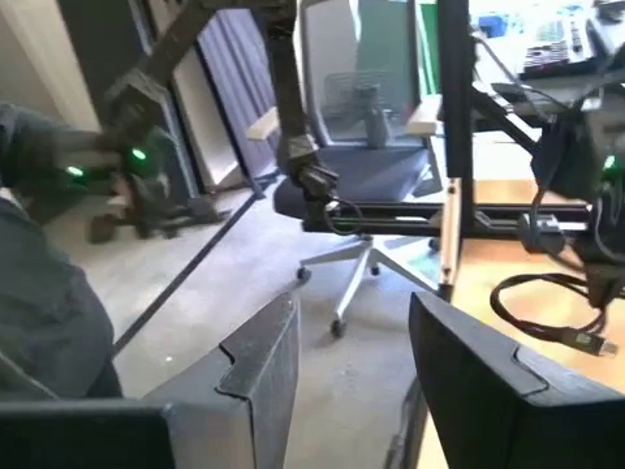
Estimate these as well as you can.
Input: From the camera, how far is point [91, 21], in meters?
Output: 2.39
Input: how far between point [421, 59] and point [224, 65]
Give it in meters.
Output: 1.61
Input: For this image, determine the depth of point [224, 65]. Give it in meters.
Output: 2.65
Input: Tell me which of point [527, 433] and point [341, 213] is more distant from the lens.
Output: point [341, 213]
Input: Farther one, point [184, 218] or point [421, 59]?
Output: point [184, 218]
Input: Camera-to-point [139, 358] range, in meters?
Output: 1.87
